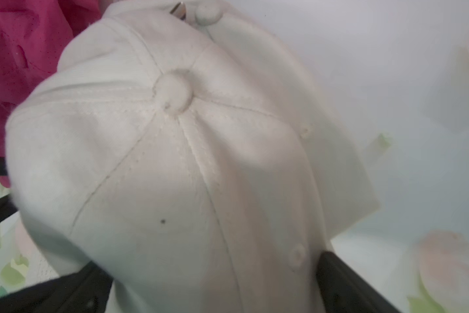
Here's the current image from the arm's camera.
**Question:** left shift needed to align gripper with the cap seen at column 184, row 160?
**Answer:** Yes.

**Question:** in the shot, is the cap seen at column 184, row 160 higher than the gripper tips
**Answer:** Yes.

